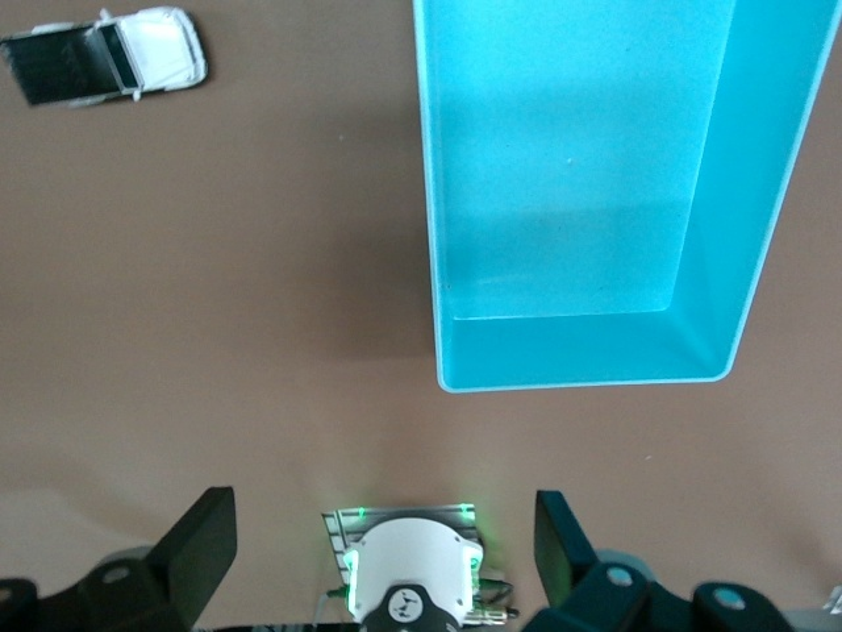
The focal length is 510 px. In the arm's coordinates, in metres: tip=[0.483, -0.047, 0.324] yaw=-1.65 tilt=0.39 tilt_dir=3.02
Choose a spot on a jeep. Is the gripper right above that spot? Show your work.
Jeep: at (107, 55)
Spot straight below the gripper: (413, 206)
Error right in the image ≈ -0.217 m
Error up in the image ≈ 0.122 m
Image right, in the arm's axes = (cos(yaw), sin(yaw)) = (cos(-1.65), sin(-1.65)) = (-0.079, -0.997)
Image up, in the arm's axes = (-sin(yaw), cos(yaw)) = (0.997, -0.079)
Move = error right × image right + error up × image up = -0.217 × (-0.079, -0.997) + 0.122 × (0.997, -0.079) = (0.139, 0.207) m
Goal = tip + move = (0.483, -0.047) + (0.139, 0.207) = (0.622, 0.160) m
Length of the move = √(0.139² + 0.207²) = 0.249 m
Lined up (within 0.02 m)? 0.249 ≥ 0.02, so no
